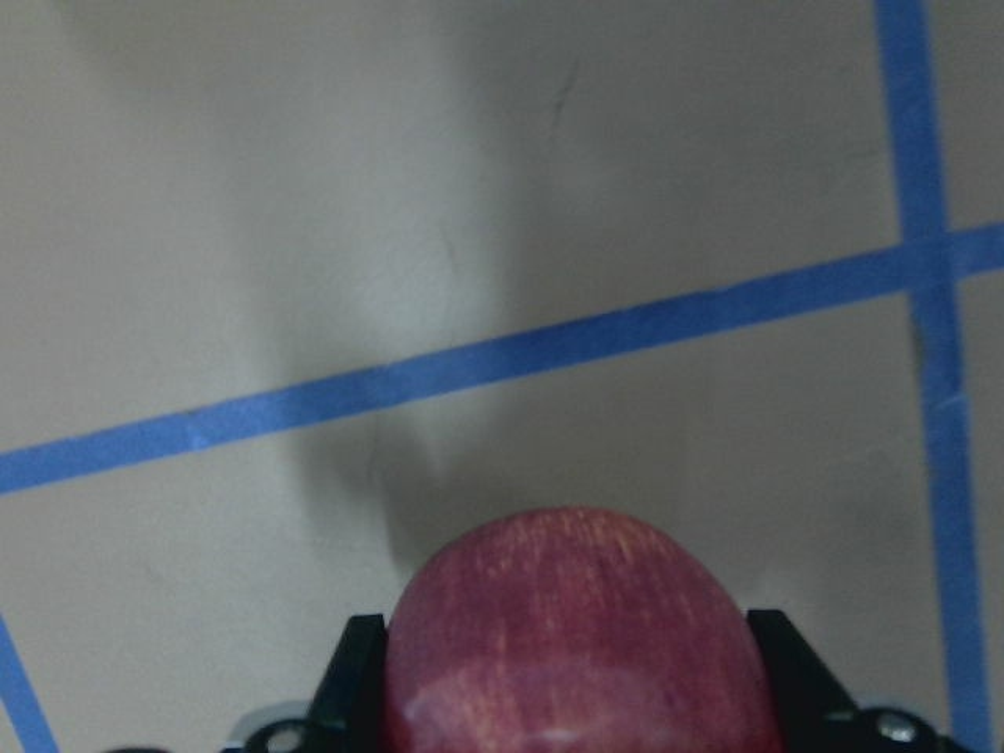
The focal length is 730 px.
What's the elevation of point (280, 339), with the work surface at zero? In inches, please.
0.0
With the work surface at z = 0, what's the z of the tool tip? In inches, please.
0.6
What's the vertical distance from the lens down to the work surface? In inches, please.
6.2
